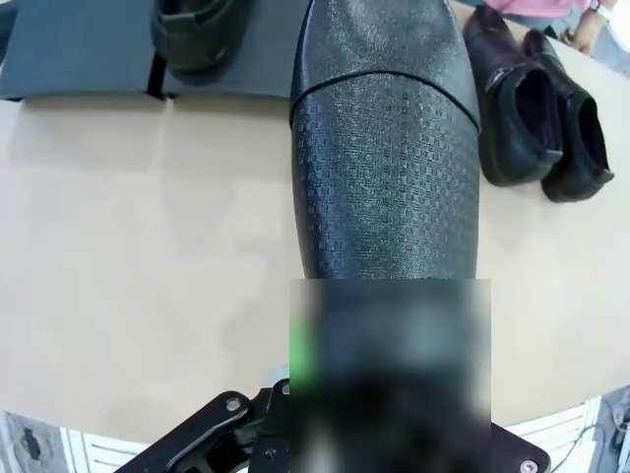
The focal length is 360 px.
Input: Camera-wise, the spot seen at (x=89, y=57) or the spot at pixel (x=348, y=137), which is closer?
Output: The spot at pixel (x=348, y=137) is closer to the camera.
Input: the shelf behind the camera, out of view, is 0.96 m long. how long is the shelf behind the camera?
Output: it's 0.96 m long.
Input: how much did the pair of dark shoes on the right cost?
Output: i can't tell their price from a photo.
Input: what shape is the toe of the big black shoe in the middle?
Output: it's rounded, narrowing a bit toward the top of the photo.
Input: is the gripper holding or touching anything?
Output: it looks like it's at the black textured shoe, but the blurred patch hides whether it's actually gripping it.
